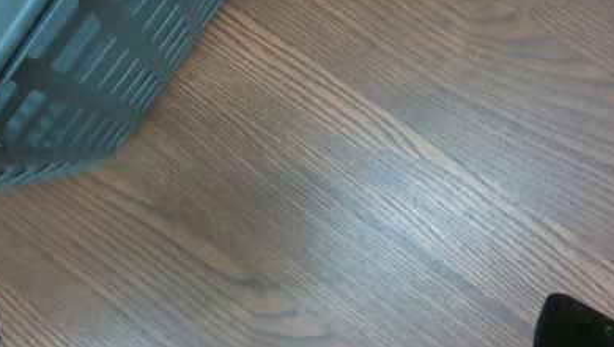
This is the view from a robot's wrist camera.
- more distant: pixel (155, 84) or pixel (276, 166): Pixel (276, 166).
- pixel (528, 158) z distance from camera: 40.6 cm.
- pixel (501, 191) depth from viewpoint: 40.4 cm.
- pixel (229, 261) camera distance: 39.4 cm.
